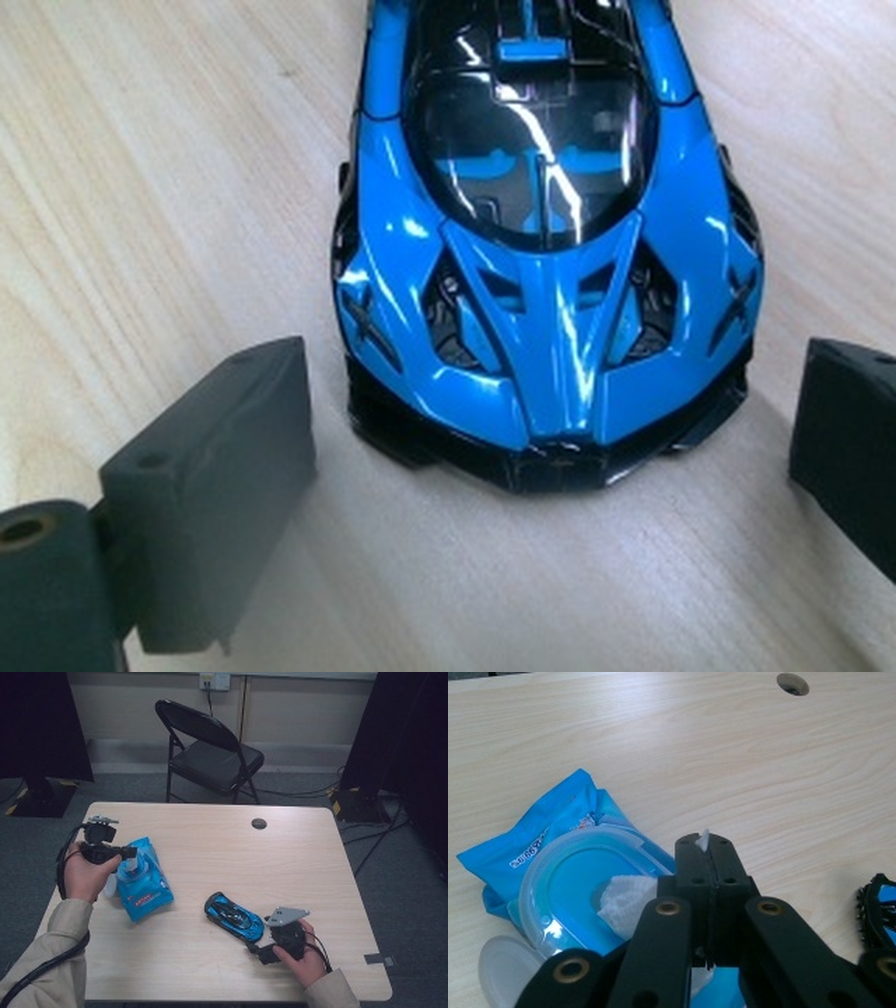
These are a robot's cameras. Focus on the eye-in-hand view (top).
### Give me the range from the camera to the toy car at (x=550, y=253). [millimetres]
I'd estimate 95mm.

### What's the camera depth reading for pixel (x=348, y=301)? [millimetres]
Maybe 93mm.

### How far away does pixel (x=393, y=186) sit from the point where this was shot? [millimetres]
That's 102mm.

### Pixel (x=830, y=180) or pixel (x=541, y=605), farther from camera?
Pixel (x=830, y=180) sits farther back.

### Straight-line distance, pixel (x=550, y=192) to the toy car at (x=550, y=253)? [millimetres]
My estimate is 12mm.

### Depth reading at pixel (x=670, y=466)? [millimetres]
It's roughly 99mm from the lens.

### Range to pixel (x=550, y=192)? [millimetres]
Pixel (x=550, y=192) sits about 99mm away.

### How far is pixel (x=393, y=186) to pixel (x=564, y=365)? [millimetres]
That's roughly 41mm.

